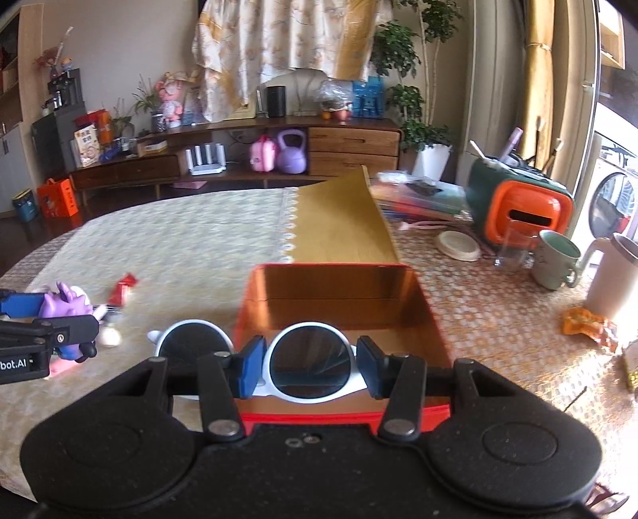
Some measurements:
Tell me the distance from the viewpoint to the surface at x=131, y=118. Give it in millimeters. 1786 millimetres
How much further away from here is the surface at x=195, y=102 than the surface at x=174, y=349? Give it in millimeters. 1557 millimetres
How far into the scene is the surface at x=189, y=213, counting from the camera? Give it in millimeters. 580 millimetres
